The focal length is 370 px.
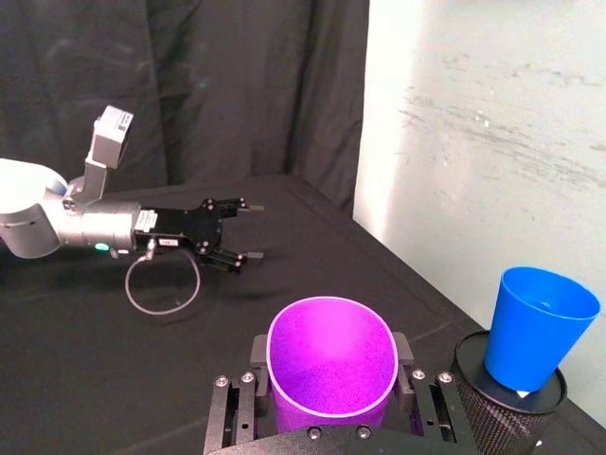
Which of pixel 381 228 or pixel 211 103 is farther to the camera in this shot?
pixel 381 228

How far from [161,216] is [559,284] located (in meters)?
0.406

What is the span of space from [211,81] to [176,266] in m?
0.438

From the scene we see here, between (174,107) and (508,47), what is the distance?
66.7cm

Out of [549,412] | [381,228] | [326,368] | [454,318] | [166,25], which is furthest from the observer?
[381,228]

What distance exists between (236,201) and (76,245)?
0.192m

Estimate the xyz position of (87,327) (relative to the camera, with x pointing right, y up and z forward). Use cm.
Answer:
(-26.1, -12.1, 45.0)

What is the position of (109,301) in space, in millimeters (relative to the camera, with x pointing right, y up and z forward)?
(-257, -98, 494)

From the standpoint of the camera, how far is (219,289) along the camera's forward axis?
1.736 feet

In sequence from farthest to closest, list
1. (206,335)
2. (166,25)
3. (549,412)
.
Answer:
(166,25) → (206,335) → (549,412)

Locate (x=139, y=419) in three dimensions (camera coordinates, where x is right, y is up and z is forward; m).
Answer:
(-0.155, -0.182, 0.351)

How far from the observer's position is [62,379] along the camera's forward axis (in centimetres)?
38.4

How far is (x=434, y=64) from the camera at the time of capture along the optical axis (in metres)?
0.863

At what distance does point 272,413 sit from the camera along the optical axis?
1.121ft

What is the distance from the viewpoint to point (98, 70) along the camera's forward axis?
692 mm

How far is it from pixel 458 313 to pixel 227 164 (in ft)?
2.010

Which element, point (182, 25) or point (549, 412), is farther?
point (182, 25)

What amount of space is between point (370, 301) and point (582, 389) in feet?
1.478

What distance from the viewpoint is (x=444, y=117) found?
0.855 m

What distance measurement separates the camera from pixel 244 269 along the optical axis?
1.895 ft

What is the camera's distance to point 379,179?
1135mm

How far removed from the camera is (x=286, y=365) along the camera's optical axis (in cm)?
16.9
